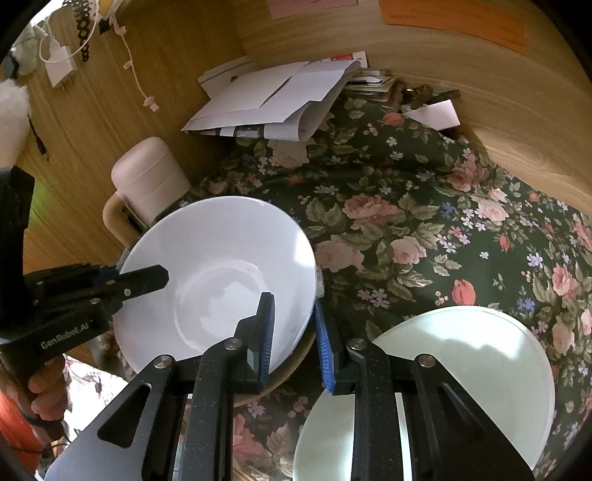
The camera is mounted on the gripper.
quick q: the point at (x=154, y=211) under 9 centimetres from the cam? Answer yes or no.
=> no
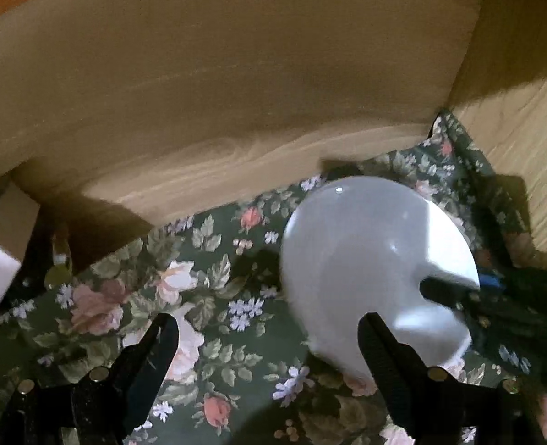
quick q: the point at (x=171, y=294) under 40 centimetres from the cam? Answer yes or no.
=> yes
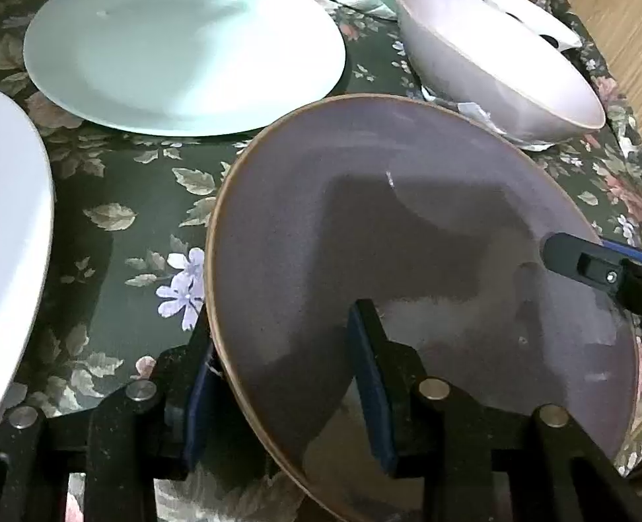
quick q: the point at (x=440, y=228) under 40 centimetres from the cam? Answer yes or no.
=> yes
